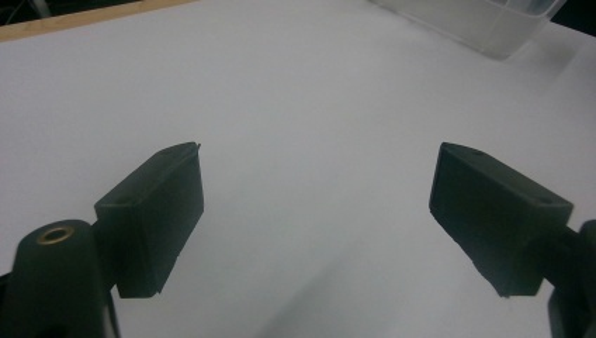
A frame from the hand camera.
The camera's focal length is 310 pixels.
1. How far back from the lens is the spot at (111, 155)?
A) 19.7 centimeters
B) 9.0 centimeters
A) 19.7 centimeters
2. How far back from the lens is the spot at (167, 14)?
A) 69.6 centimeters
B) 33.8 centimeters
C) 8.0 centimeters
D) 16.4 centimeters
B) 33.8 centimeters
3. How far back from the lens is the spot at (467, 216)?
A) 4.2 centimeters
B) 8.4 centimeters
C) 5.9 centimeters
B) 8.4 centimeters
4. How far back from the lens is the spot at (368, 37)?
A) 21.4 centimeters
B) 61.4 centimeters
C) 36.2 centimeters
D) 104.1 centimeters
C) 36.2 centimeters
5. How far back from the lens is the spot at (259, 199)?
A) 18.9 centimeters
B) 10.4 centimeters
A) 18.9 centimeters
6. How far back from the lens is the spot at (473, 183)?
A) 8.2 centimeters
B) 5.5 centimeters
A) 8.2 centimeters
